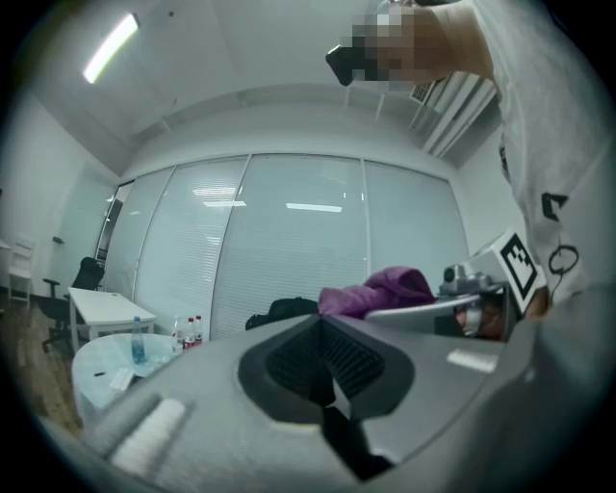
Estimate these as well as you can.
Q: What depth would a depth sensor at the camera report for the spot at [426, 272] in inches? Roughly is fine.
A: 39 inches
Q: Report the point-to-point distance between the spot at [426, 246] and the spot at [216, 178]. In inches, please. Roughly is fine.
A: 83 inches
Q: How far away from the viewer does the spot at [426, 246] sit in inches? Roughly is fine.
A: 42 inches
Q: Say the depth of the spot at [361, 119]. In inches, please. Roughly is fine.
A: 58 inches
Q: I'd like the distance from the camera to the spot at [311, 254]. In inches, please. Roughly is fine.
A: 41 inches
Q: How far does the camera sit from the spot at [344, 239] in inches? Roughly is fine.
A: 43 inches
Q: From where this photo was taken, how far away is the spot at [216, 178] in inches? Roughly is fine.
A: 50 inches
